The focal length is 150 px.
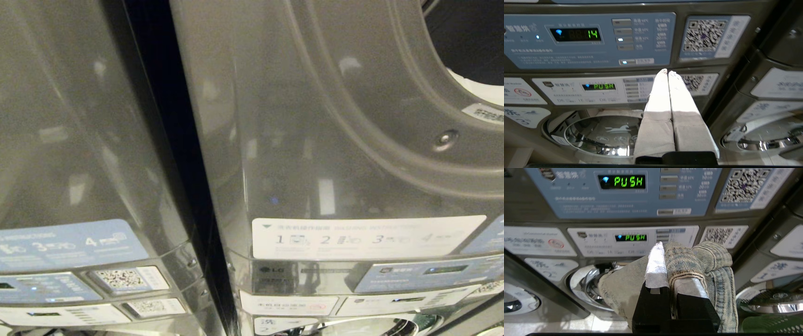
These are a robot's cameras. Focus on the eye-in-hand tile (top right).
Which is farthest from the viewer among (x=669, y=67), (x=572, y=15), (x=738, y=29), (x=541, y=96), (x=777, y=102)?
(x=777, y=102)

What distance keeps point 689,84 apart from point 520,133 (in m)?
0.651

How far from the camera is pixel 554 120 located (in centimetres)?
50.1

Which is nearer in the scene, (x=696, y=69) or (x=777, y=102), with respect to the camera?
(x=696, y=69)

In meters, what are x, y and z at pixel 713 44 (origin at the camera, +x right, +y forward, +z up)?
(0.107, 0.274, 0.074)

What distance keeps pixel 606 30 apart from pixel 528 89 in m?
0.256

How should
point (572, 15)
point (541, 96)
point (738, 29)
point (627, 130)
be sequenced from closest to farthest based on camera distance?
point (572, 15) < point (738, 29) < point (541, 96) < point (627, 130)

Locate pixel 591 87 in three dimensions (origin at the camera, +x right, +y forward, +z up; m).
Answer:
(-0.139, 0.339, -0.005)

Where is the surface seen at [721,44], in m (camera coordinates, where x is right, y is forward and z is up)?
(0.124, 0.276, 0.074)

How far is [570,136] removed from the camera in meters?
0.616

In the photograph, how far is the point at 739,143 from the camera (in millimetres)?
759

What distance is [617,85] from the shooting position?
13.28 inches

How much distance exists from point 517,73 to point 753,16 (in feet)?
1.430

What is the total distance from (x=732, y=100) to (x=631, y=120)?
1.116 ft

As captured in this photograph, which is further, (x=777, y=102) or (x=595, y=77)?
(x=777, y=102)

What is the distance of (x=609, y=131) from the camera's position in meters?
0.597

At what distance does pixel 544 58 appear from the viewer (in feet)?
0.868

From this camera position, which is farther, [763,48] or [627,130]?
[627,130]

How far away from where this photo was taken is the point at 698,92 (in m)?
0.396

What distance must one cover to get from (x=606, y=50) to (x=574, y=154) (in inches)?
35.22

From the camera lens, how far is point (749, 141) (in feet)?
2.530

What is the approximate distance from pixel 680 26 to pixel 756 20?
0.124 m

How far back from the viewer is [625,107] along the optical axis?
41.6cm
